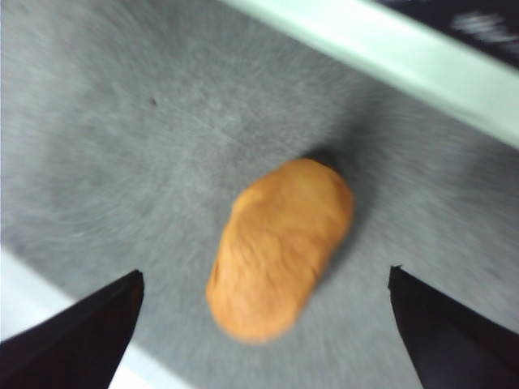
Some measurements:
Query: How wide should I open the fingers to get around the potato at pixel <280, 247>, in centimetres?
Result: 5cm
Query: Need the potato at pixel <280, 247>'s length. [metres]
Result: 0.09m
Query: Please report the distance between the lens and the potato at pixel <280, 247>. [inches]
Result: 6in
